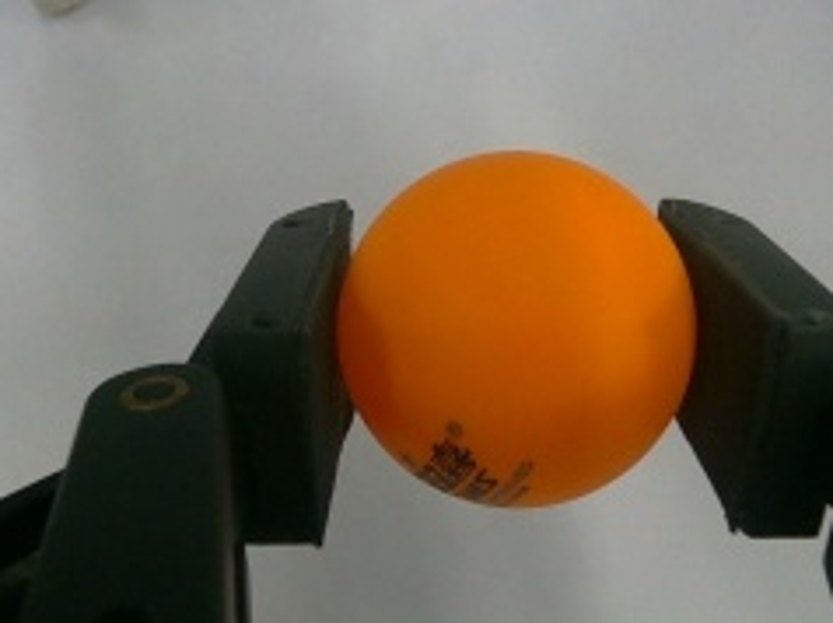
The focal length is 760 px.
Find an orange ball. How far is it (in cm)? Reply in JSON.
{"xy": [519, 323], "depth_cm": 7.9}
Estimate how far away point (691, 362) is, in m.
0.090
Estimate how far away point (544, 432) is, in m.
0.081
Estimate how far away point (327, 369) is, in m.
0.084
